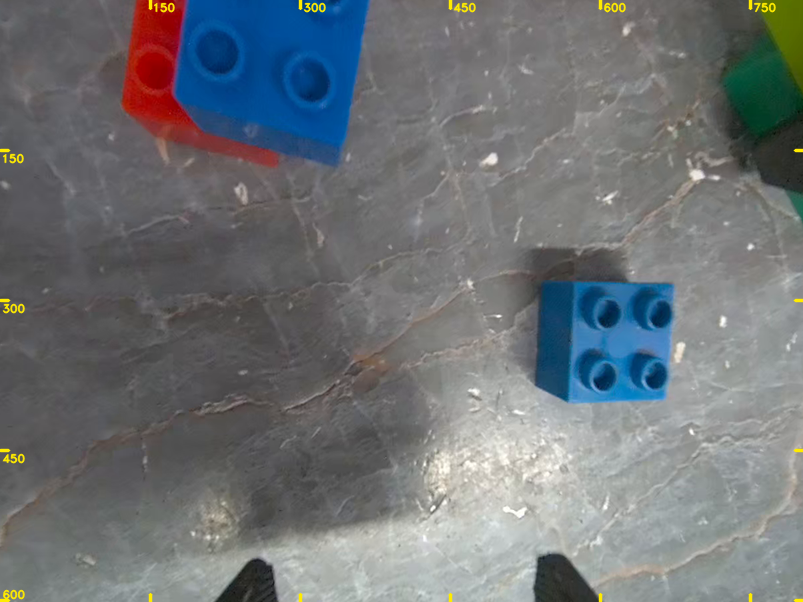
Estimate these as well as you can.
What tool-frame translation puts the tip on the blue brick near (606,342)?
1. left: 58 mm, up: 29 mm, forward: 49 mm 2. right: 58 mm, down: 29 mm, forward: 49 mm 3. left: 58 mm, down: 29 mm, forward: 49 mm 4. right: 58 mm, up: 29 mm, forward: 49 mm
4. right: 58 mm, up: 29 mm, forward: 49 mm
